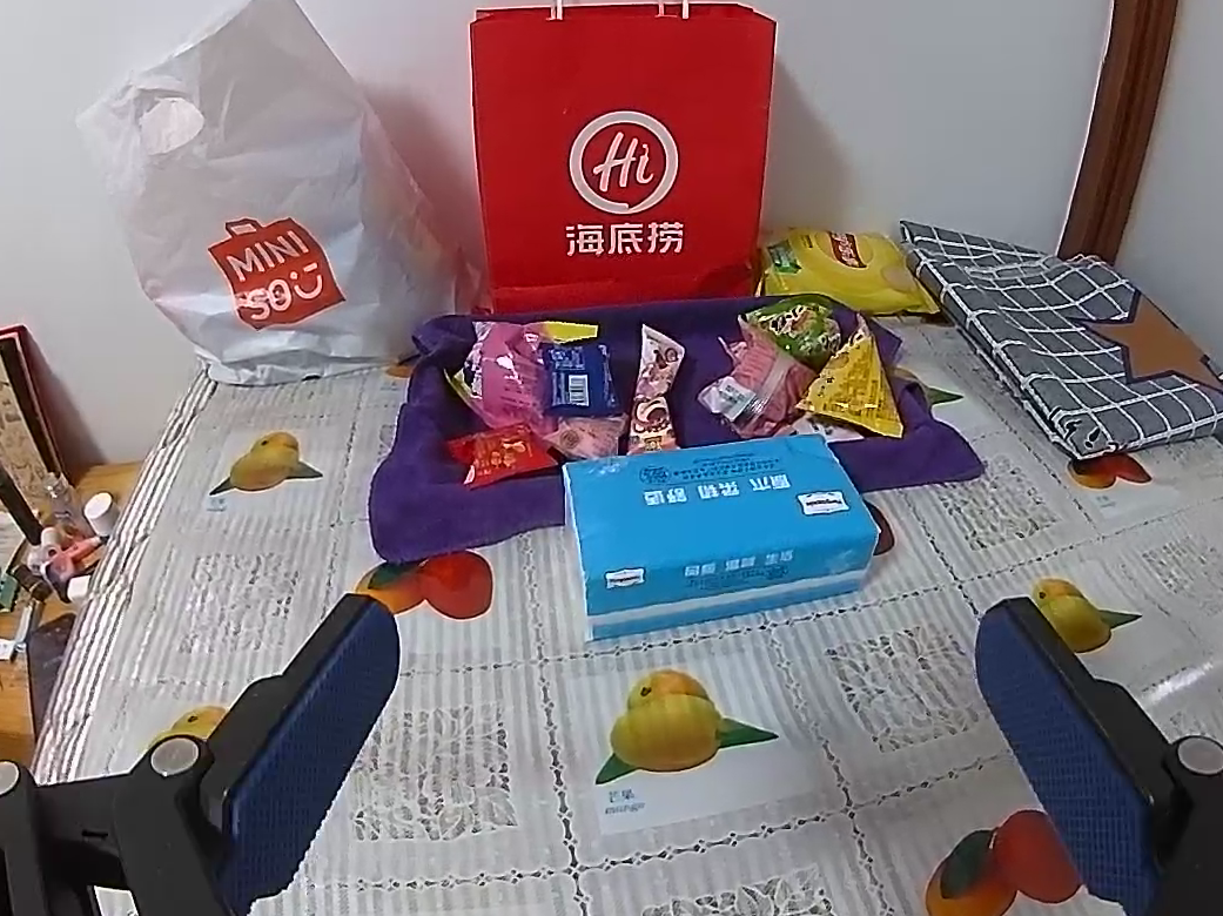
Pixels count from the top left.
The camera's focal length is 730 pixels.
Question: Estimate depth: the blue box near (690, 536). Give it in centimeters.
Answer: 35.2 centimeters

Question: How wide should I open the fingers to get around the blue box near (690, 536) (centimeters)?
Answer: 9.3 centimeters

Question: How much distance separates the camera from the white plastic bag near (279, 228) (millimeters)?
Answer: 456 millimeters

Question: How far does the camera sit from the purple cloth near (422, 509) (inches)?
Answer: 15.5 inches

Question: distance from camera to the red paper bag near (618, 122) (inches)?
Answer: 20.4 inches

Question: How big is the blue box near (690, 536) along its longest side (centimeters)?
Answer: 15.2 centimeters

